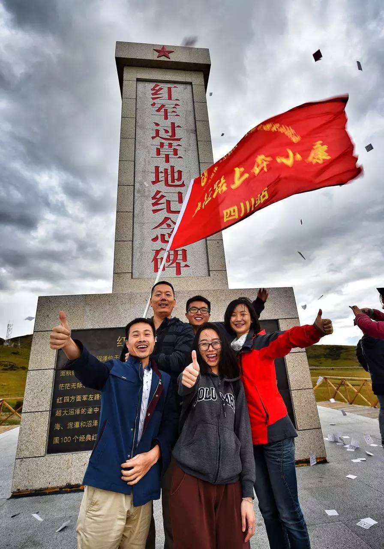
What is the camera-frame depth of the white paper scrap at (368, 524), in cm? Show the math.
Edge pixels: (356, 524), (377, 522)
True span across the line of sight: about 21.9 cm
Apparent span = sqrt((377 - 356)^2 + (524 - 522)^2) = 21 px
Focal length: about 270 px
Depth = focal length * true span / apparent span = 270 * 21.9 / 21 = 281.6 cm
